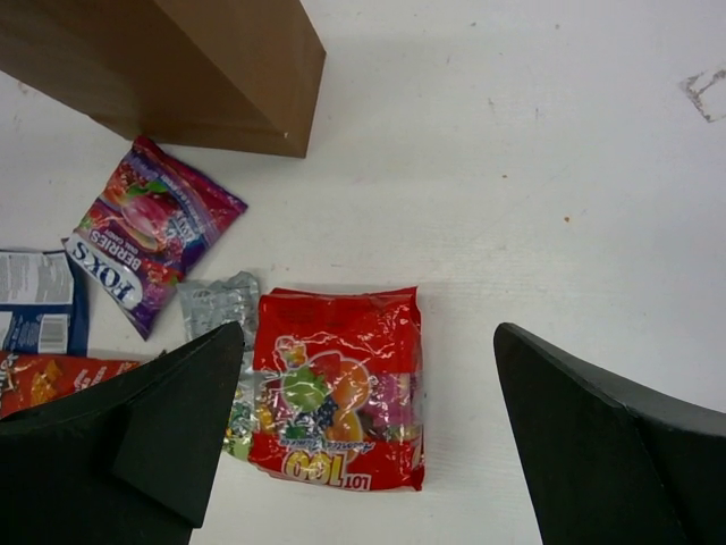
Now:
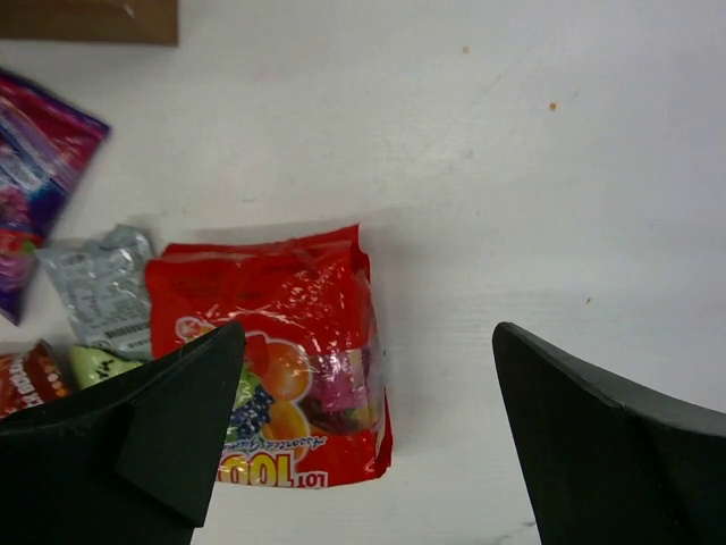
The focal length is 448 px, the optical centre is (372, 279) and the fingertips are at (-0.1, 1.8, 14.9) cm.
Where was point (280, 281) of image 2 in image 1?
[356, 316]
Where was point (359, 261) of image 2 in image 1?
[415, 312]
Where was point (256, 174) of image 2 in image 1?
[345, 246]
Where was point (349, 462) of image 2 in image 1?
[389, 468]
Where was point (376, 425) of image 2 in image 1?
[414, 441]
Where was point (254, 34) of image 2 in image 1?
[357, 155]
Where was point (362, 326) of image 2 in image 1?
[412, 358]
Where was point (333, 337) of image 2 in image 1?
[390, 362]
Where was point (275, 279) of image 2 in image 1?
[352, 315]
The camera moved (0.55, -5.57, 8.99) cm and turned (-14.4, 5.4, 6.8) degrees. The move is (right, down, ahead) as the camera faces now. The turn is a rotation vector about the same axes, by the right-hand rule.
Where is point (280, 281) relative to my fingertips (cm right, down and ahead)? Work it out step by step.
Same point in image 1: (356, 316)
Lens distortion: small
With the camera's turn undone = (356, 316) rotated by (14.4, -5.4, -6.8) degrees = (311, 207)
Disparity in y = 207 - 281 = -74 px
Pixels from centre = 207 - 279 = -72 px
Depth = (focal length * move down - pixels from centre * move ahead) / disparity = (448 * (-5.57) - (-72) * 8.99) / (-74) = (-2495.36 - (-647.28)) / (-74) = -1848.08 / (-74) = 25.0 cm
Right of the camera = (x - centre x) * depth / focal length = (280 - 372) * 25.0 / 448 = -5.1 cm
Down from the camera = (y - centre y) * depth / focal length = (281 - 279) * 25.0 / 448 = 0.1 cm
Offset = (right, down, depth) - fingertips = (-5.1, 0.1, 25.0) - (-0.1, 1.8, 14.9) = (-5.0, -1.7, 10.1) cm
If I closed now, would that point be between the fingertips? no
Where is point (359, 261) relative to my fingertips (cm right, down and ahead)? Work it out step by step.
Same point in image 1: (415, 312)
Lens distortion: small
With the camera's turn undone = (415, 312) rotated by (14.4, -5.4, -6.8) degrees = (370, 196)
Disparity in y = 196 - 261 = -65 px
Pixels from centre = 196 - 279 = -83 px
Depth = (focal length * move down - pixels from centre * move ahead) / disparity = (448 * (-5.57) - (-83) * 8.99) / (-65) = (-2495.36 - (-746.17)) / (-65) = -1749.19 / (-65) = 26.9 cm
Right of the camera = (x - centre x) * depth / focal length = (359 - 372) * 26.9 / 448 = -0.8 cm
Down from the camera = (y - centre y) * depth / focal length = (261 - 279) * 26.9 / 448 = -1.1 cm
Offset = (right, down, depth) - fingertips = (-0.8, -1.1, 26.9) - (-0.1, 1.8, 14.9) = (-0.7, -2.9, 12.0) cm
If I closed now, would that point be between the fingertips? no
